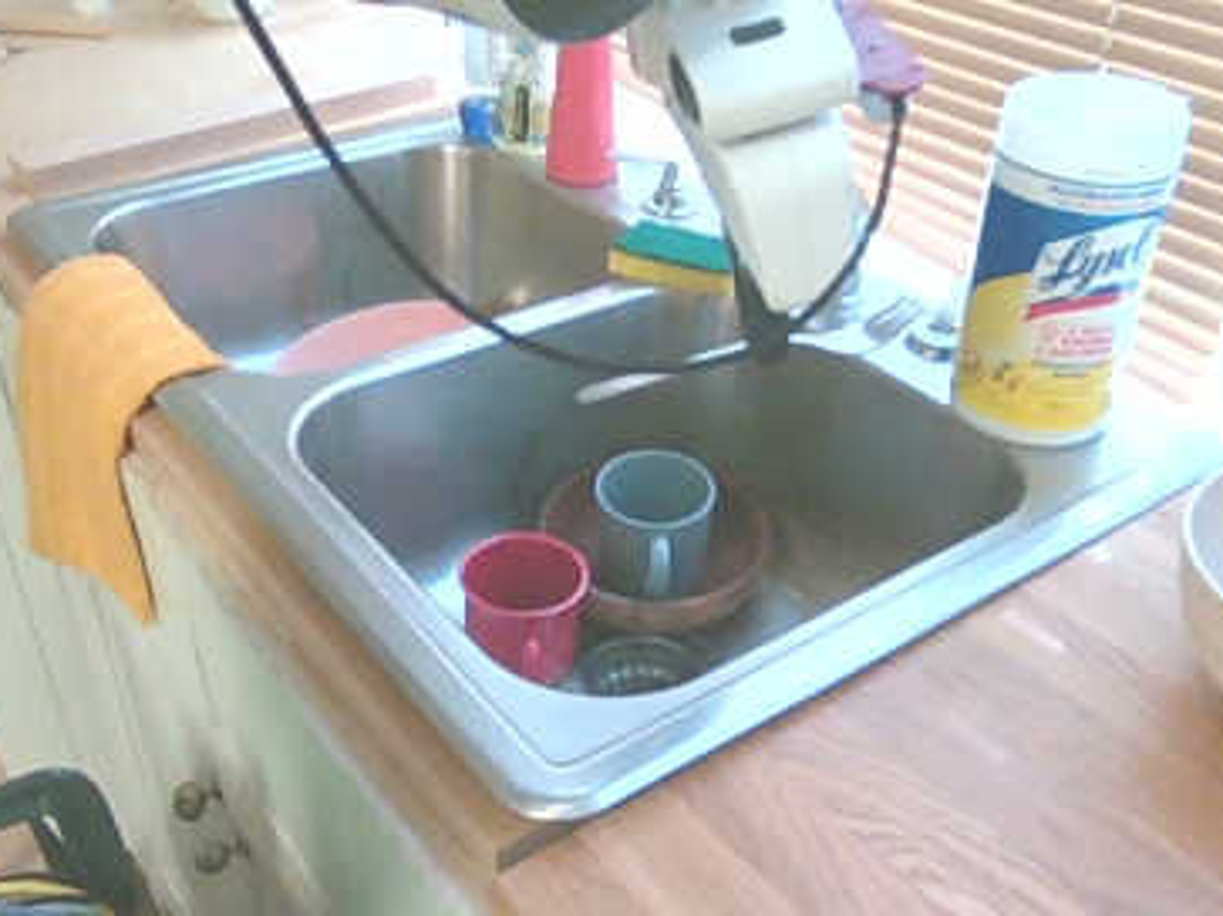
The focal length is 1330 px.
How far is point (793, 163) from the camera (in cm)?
52.9
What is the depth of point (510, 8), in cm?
46.0
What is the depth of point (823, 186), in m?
0.534
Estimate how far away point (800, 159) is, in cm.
52.9
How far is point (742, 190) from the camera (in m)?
0.533
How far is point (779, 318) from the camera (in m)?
0.679
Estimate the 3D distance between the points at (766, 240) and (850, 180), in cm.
4.1
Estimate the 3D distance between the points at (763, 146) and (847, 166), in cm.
3.5
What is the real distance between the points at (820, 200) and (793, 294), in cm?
4.3
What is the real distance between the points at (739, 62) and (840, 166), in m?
0.058
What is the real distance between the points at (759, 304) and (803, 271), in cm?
11.4
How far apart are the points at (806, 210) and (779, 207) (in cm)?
1.2
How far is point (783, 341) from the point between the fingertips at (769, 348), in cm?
1.4
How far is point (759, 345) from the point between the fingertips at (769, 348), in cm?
1.7
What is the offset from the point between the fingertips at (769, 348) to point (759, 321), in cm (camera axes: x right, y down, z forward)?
-1.0, -1.0, -2.9
